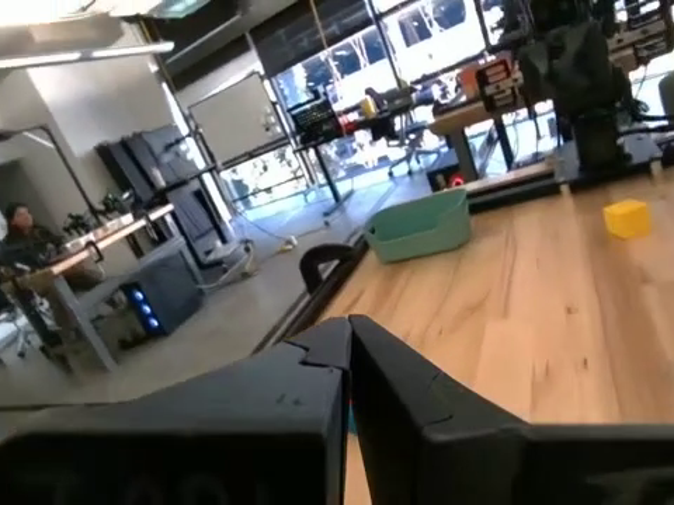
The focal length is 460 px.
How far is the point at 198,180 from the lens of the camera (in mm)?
4773

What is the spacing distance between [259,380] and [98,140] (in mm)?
5207

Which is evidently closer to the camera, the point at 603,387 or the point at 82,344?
the point at 603,387

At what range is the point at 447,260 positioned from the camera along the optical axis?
633mm

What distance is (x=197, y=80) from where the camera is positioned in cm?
504.1

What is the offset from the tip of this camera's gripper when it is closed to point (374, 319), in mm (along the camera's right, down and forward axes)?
(42, 61, 446)

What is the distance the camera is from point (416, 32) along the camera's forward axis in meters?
4.356

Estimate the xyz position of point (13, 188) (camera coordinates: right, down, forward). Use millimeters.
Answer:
(-2989, -592, 3954)

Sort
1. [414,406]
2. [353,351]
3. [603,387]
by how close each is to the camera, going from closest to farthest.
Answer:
[414,406], [353,351], [603,387]

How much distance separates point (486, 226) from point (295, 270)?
3203mm

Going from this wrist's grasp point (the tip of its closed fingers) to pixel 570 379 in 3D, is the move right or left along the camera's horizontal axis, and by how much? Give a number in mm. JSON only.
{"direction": "right", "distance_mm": 171}

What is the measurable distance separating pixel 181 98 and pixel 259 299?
2877 millimetres

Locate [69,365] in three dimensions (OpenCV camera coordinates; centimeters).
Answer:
(-236.1, 99.7, 380.8)

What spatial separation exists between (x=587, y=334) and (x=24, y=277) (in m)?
3.759

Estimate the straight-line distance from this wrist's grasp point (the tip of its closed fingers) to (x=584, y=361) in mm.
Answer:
319

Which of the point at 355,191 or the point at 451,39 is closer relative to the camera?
the point at 451,39

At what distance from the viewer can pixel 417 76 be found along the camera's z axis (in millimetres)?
4469

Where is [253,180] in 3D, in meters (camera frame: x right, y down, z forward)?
(-0.959, -0.821, 5.128)

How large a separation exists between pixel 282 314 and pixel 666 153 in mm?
2586

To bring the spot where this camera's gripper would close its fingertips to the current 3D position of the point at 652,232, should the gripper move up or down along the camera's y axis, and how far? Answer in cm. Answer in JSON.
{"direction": "up", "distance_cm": 4.1}

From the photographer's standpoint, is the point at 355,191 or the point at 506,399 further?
the point at 355,191

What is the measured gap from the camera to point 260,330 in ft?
9.670

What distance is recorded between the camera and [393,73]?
4524mm

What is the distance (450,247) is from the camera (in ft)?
2.139

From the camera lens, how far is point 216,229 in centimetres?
488.2

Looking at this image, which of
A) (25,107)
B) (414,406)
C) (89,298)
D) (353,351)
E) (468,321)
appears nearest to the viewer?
(414,406)
